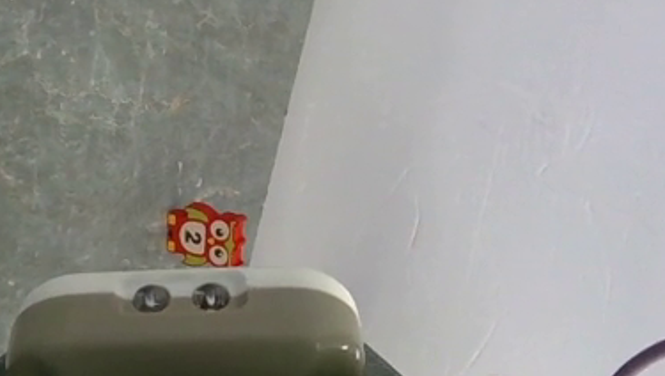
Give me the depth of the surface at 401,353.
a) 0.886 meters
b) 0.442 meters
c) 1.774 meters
a

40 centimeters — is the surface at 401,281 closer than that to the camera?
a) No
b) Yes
a

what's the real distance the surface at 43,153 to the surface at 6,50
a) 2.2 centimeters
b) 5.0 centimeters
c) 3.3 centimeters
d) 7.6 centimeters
d

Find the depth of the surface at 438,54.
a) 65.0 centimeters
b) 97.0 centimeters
b

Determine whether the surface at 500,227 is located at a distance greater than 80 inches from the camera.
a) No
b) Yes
a

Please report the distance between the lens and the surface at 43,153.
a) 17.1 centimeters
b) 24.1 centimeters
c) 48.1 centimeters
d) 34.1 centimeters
c

